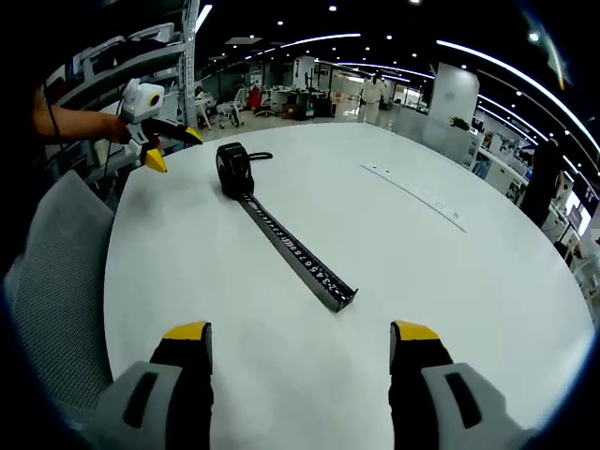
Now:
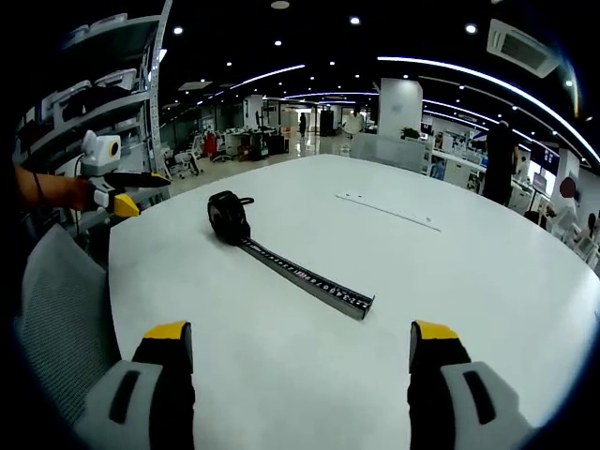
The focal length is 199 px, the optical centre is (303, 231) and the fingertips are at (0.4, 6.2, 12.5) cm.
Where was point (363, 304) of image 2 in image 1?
[342, 295]
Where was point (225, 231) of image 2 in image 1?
[226, 183]
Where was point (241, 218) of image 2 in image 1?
[245, 173]
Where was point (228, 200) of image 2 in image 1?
[234, 152]
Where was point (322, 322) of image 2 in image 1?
[291, 302]
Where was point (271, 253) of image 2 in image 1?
[266, 213]
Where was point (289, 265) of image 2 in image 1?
[279, 230]
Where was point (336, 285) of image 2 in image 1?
[320, 264]
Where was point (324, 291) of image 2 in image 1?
[305, 267]
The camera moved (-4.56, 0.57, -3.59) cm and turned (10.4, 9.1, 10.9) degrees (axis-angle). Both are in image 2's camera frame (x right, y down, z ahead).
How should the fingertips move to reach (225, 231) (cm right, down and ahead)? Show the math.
Same point in image 1: (226, 183)
Lens distortion: small
Corrected for the turn = (226, 183) rotated by (-10.4, -9.1, -10.9) degrees = (184, 237)
Parallax in x = 184 - 225 = -41 px
Pixels from centre = 184 - 303 = -119 px
Depth = (focal length × move right - pixels from centre × move ahead) / parallax = (199 × (-4.56) - (-119) × (-3.59)) / (-41) = (-907.44 - 427.21) / (-41) = -1334.65 / (-41) = 32.6 cm
Right of the camera ≈ -13.6 cm
Down from the camera ≈ -0.1 cm
Offset = (right, down, depth) - fingertips = (-13.6, -0.1, 32.6) - (0.4, 6.2, 12.5) = (-14.0, -6.3, 20.1) cm
Is that point where the fingertips would close? no
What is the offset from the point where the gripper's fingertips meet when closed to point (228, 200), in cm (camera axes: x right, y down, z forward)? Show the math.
Same point in image 1: (234, 152)
Lens distortion: too large to triangulate
Estimated depth ≈ 31.9 cm
Right of the camera ≈ -12.8 cm
Down from the camera ≈ -5.4 cm
Offset = (right, down, depth) - fingertips = (-12.8, -5.4, 31.9) - (0.4, 6.2, 12.5) = (-13.2, -11.6, 19.4) cm
Is that point where the fingertips would close? no
